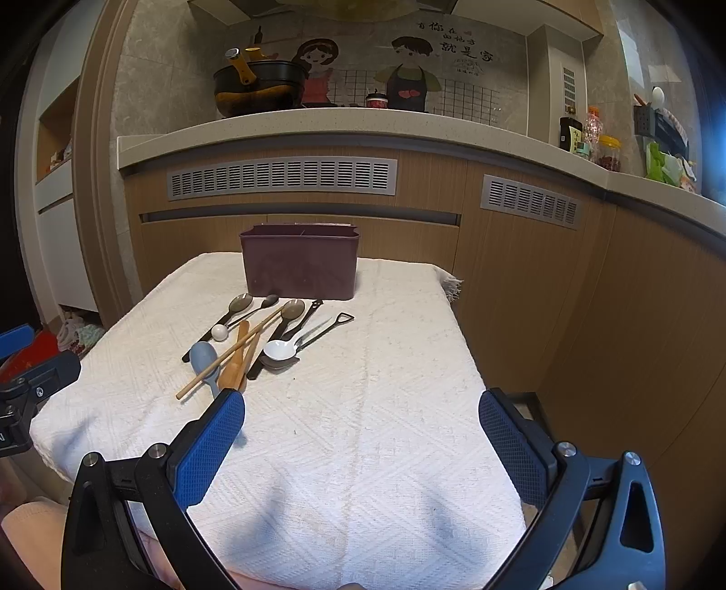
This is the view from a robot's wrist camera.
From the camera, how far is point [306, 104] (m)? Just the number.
0.916
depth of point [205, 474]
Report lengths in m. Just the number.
0.070
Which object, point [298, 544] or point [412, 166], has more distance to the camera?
point [412, 166]
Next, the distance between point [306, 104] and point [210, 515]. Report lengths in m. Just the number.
1.268
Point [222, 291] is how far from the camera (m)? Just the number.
0.456
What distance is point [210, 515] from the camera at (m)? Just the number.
0.143
